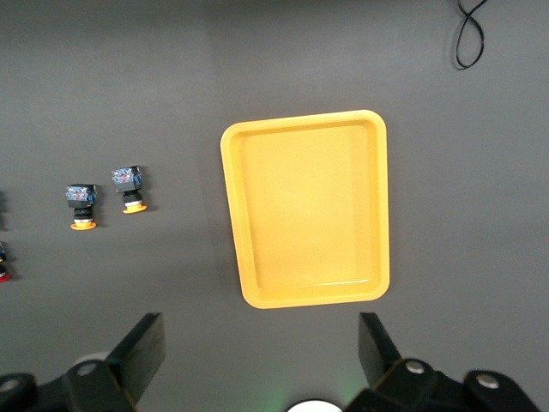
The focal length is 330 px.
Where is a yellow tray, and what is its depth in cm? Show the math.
Position in the image: (305, 176)
Opposite edges: (301, 117), (319, 303)
Span in pixels = √((319 − 301)² + (303 − 117)²) = 187 px
True span ≈ 33.4 cm
Distance = focal length × true span ÷ span in pixels = 330 × 33.4 ÷ 187 = 58.9 cm
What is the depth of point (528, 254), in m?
0.596
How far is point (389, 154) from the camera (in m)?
0.559
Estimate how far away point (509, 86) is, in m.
0.525
